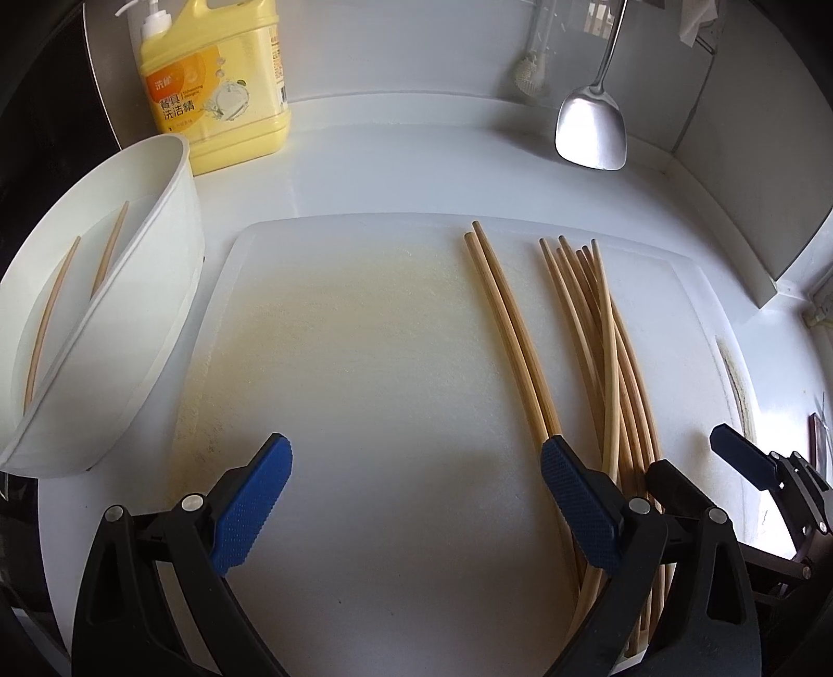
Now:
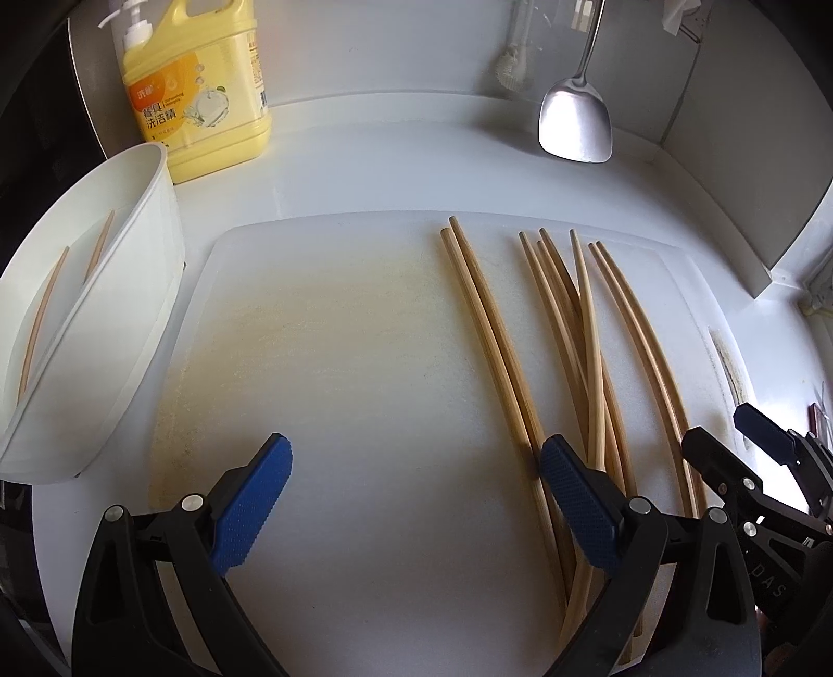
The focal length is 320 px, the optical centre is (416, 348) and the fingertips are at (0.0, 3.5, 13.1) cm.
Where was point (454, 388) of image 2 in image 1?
[480, 390]
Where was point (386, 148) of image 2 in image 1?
[405, 149]
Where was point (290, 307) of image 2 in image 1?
[316, 305]
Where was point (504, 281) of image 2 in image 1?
[527, 288]
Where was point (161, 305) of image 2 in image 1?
[182, 298]
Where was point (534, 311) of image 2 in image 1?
[555, 318]
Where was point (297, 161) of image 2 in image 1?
[317, 158]
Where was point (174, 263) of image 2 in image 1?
[195, 256]
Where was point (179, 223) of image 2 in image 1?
[200, 215]
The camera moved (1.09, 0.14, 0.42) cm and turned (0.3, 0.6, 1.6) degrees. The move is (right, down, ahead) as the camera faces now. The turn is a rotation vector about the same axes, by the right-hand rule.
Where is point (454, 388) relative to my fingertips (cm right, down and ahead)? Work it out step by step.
In image 1: (480, 390)
Lens distortion: small
Corrected for the turn = (480, 390) rotated by (-0.3, -0.6, -1.6) degrees = (478, 390)
Disparity in x = 478 − 454 = 24 px
Pixels from centre = 478 − 416 = 62 px
Depth = (focal length × move right − pixels from centre × move ahead) / disparity = (320 × 1.09 − 62 × 0.42) / 24 = (348.8 − 26.04) / 24 = 322.76 / 24 = 13.4 cm
Right of the camera = (x − centre x) × depth / focal length = (454 − 416) × 13.4 / 320 = 1.6 cm
Down from the camera = (y − centre y) × depth / focal length = (388 − 348) × 13.4 / 320 = 1.7 cm
From the fingertips = (right, down, depth) − fingertips = (1.6, 1.7, 13.4) − (0.0, 3.5, 13.1) = (1.6, -1.8, 0.3) cm
Between the fingers? maybe
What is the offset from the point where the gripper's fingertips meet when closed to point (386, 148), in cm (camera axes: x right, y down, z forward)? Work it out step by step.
In image 1: (405, 149)
Lens distortion: too large to triangulate
Estimated depth ≈ 26.1 cm
Right of the camera ≈ -2.9 cm
Down from the camera ≈ -19.0 cm
From the fingertips = (right, down, depth) − fingertips = (-2.9, -19.0, 26.1) − (0.0, 3.5, 13.1) = (-2.9, -22.5, 13.0) cm
Between the fingers? no
